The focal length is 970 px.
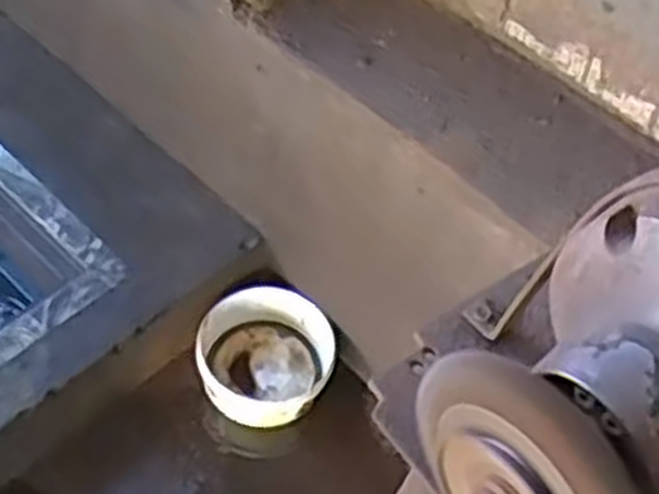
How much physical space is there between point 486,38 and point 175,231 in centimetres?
58.3

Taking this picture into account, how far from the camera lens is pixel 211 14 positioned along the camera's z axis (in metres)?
1.250

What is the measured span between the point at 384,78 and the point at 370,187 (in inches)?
5.62

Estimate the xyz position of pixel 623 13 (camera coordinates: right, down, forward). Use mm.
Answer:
(312, -249, 1042)

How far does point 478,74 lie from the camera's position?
3.853 feet

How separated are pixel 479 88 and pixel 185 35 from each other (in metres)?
0.424

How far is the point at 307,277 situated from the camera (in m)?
1.473

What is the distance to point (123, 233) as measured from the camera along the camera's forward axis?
151.5 cm

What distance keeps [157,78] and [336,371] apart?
1.737 feet

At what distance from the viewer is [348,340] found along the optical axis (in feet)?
4.936

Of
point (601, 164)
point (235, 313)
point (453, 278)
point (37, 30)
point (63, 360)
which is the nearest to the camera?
point (601, 164)

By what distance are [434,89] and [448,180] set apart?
126 mm

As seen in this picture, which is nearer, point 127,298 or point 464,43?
point 464,43

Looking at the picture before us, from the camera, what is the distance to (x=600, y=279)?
439 mm

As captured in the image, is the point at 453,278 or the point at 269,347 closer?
the point at 453,278

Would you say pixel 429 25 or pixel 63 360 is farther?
pixel 63 360

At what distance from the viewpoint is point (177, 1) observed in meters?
1.280

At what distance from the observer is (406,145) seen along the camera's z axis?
3.705ft

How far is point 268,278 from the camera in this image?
1.521m

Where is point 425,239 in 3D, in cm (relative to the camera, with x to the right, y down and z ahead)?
(11.8, -0.9, 120.1)

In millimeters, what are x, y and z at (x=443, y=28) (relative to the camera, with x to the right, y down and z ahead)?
(142, -274, 1220)

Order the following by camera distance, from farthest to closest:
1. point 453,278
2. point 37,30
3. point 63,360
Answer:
1. point 37,30
2. point 63,360
3. point 453,278

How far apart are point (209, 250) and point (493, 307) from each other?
2.918 ft
